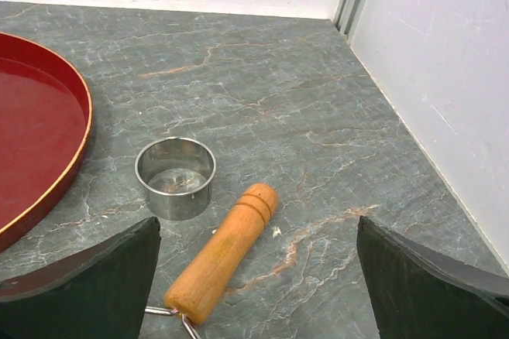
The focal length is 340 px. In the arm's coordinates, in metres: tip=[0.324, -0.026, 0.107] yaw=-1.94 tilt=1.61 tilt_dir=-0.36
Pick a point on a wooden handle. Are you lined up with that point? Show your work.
Wooden handle: at (197, 289)
Where the gripper would land if it went straight down: (237, 310)
Error right in the picture ≈ -0.026 m
Error up in the picture ≈ -0.002 m
Picture right, in the arm's axes = (cos(yaw), sin(yaw)) = (cos(-1.94), sin(-1.94)) = (-0.361, -0.933)
Picture up, in the arm's axes = (-sin(yaw), cos(yaw)) = (0.933, -0.361)
Move = error right × picture right + error up × picture up = -0.026 × (-0.361, -0.933) + (-0.002) × (0.933, -0.361) = (0.008, 0.025) m
New position = tip + move = (0.324, -0.026) + (0.008, 0.025) = (0.332, -0.001) m
Length of the move = √(0.008² + 0.025²) = 0.026 m
Lined up (within 0.02 m)? 0.026 ≥ 0.02, so no
